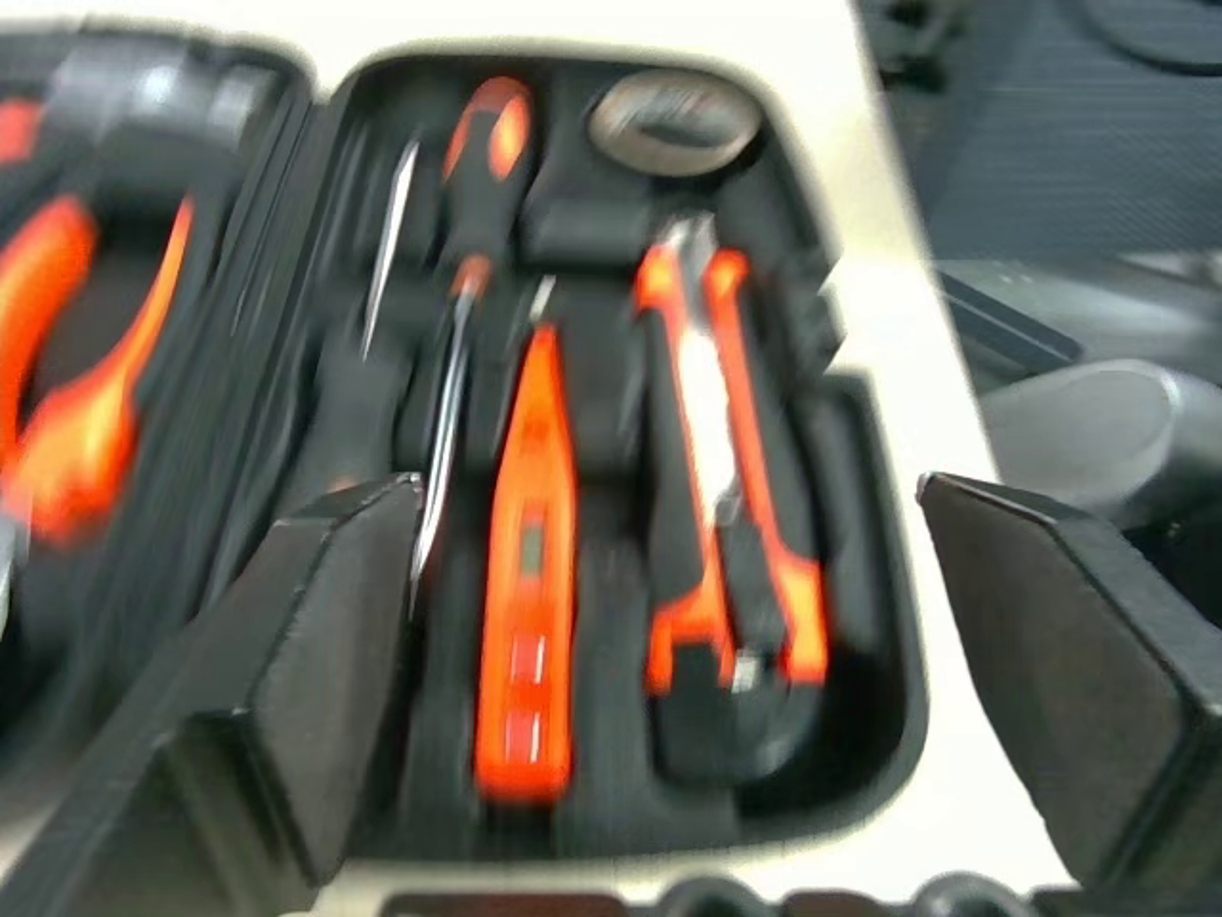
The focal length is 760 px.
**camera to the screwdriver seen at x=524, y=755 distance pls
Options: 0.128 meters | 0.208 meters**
0.128 meters

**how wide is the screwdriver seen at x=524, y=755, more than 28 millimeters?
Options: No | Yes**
No

